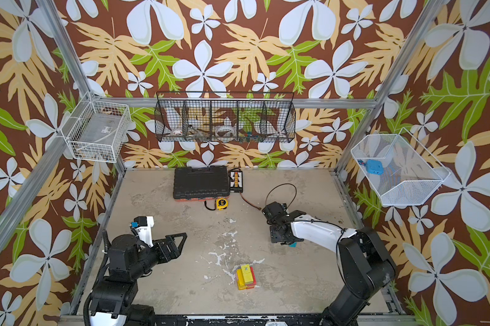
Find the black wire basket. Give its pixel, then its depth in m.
(258, 117), 0.982 m
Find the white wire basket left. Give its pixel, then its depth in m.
(99, 129), 0.879 m
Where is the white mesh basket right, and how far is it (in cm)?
(390, 165), 88.3 cm
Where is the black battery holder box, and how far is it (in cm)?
(236, 177), 116.8 cm
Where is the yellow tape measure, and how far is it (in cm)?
(222, 203), 105.8 cm
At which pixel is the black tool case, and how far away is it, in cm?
(201, 182), 113.3 cm
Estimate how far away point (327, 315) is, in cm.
66.3
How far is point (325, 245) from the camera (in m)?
0.570
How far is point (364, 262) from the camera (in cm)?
48.0
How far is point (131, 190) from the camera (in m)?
1.154
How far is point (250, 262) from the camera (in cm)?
90.5
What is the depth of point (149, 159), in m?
1.221
